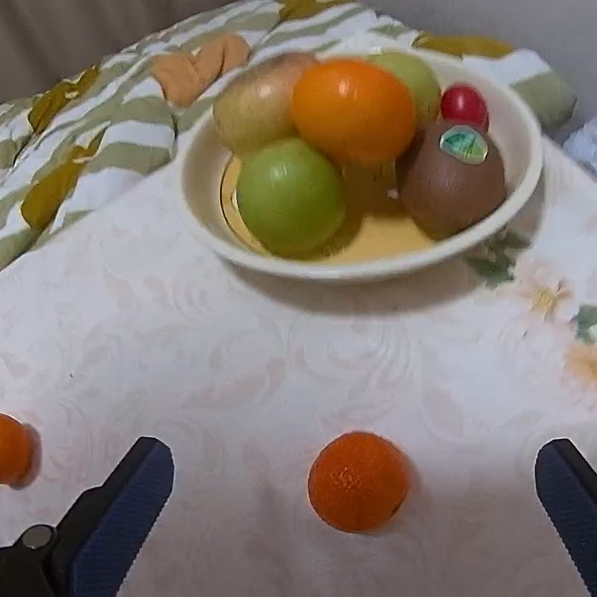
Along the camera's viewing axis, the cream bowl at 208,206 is 223 millimetres out.
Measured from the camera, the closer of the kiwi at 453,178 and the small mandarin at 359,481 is the small mandarin.
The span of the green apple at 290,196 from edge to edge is 49 millimetres.
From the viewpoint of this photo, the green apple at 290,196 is 181 millimetres away.
